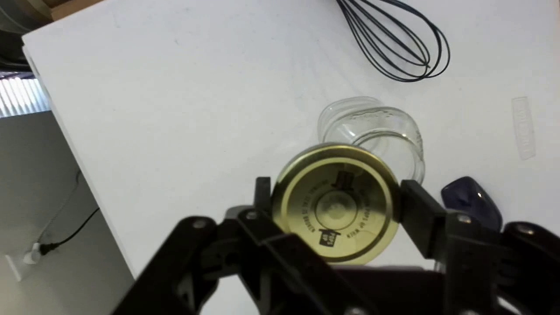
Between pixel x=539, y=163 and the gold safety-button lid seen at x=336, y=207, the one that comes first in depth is the gold safety-button lid seen at x=336, y=207.
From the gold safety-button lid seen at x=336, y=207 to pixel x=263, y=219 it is 54 mm.
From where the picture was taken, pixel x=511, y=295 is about 115 mm away.
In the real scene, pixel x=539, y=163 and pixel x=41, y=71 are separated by 634 mm, point to point.
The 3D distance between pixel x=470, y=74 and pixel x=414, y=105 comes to 68 mm.
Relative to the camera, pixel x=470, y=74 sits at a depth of 369 mm.
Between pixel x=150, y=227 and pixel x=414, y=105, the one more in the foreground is pixel x=414, y=105.
